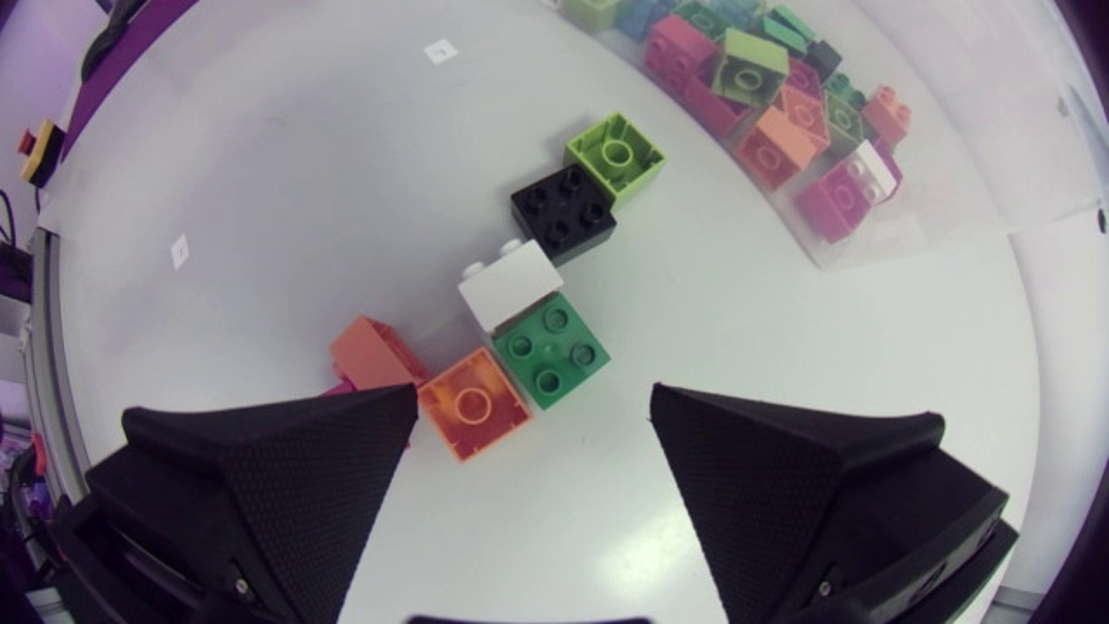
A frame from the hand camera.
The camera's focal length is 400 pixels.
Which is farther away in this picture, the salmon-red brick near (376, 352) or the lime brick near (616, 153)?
The lime brick, it's more distant.

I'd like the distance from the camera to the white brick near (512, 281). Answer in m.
Approximately 0.134 m.

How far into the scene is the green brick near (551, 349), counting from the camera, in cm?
Roughly 14.1 cm.

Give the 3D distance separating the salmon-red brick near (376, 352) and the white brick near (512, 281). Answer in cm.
Around 5.3 cm, point to point.

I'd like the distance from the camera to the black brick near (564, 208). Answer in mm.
About 153 mm.

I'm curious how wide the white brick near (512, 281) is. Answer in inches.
Around 0.7 in, I'd say.

